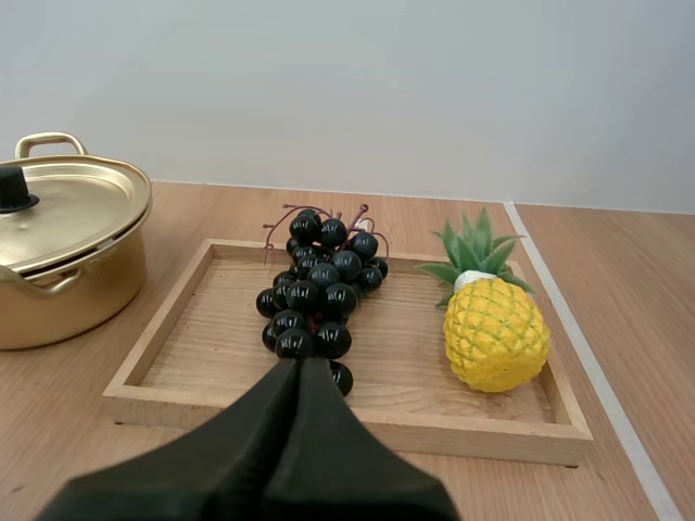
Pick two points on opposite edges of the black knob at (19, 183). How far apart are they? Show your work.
Actual size ≈ 2.8 cm
Endpoints: (19, 166), (19, 210)
Size in the image = 210 - 166 = 44 px
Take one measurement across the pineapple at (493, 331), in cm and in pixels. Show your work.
Actual size ≈ 10.5 cm
Endpoints: (462, 235), (512, 387)
Size in the image = sqrt((512 - 462)^2 + (387 - 235)^2) = 160 px
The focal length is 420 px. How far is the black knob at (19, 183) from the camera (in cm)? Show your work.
Distance = focal length * actual size / size in the image = 420 * 2.8 / 44 = 26.7 cm
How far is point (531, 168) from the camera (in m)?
0.453
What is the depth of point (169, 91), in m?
0.429
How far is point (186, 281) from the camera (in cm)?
30.8
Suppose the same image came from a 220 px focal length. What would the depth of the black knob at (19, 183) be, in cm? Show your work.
Distance = focal length * actual size / size in the image = 220 * 2.8 / 44 = 14.0 cm
